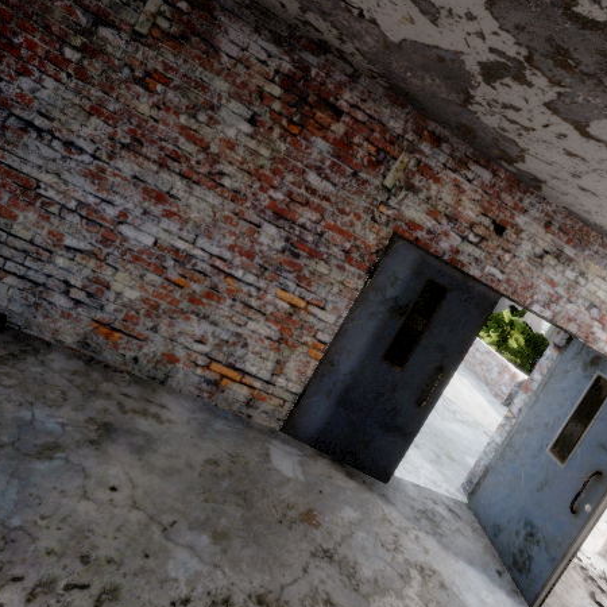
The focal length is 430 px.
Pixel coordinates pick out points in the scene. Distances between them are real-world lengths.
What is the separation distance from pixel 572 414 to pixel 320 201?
3151 mm

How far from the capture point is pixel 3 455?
2.76 m

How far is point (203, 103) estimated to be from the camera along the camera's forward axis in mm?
3371

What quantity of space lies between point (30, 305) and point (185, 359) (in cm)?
128

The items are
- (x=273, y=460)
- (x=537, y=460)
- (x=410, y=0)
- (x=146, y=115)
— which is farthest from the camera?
(x=537, y=460)

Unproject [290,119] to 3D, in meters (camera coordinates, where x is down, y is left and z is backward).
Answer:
(-1.54, 0.10, -3.46)

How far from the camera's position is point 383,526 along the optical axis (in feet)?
12.5

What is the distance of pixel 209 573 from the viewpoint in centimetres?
270

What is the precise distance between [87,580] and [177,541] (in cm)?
52

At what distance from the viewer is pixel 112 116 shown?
132 inches

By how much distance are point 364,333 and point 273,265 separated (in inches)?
42.3

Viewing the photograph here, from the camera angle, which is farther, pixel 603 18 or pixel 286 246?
pixel 286 246

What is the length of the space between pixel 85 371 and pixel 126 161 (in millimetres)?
1709

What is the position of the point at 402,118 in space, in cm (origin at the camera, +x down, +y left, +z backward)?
(-162, -87, -351)

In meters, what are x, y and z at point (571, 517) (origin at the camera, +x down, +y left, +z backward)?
(1.82, -2.32, -3.70)

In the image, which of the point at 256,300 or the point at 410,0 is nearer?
the point at 410,0

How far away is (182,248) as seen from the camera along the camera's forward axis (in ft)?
12.2

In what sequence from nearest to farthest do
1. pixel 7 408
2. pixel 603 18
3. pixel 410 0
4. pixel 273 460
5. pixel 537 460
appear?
1. pixel 603 18
2. pixel 410 0
3. pixel 7 408
4. pixel 273 460
5. pixel 537 460

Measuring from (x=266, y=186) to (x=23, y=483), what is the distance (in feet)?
8.12

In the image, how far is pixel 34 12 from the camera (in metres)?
3.10

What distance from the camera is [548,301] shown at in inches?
165

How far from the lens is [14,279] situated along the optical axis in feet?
12.2

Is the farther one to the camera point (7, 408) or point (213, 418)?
point (213, 418)
